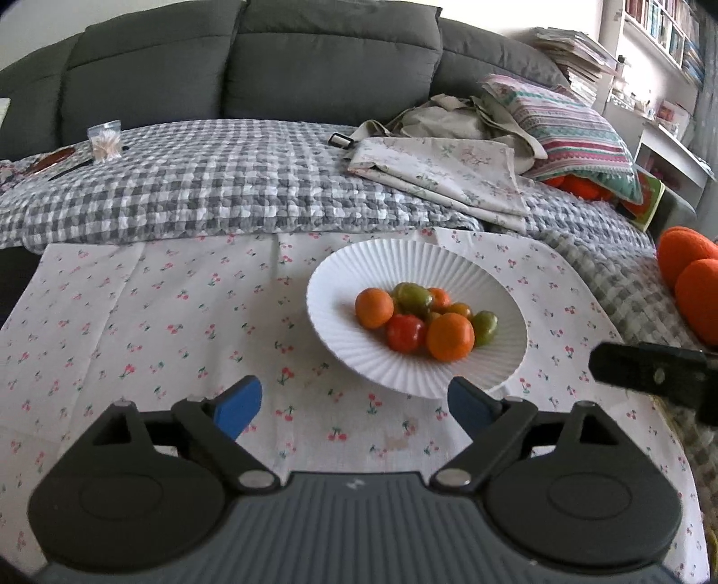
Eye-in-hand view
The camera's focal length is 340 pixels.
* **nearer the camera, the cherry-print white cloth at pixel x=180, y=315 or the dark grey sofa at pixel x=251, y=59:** cherry-print white cloth
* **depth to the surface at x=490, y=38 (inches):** 30.2
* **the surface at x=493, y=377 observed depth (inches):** 9.9
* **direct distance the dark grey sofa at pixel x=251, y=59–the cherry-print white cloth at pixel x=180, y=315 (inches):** 31.0
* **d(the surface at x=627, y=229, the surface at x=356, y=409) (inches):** 30.4
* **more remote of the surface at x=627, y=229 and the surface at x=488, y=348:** surface at x=627, y=229
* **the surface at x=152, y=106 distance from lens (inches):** 27.0
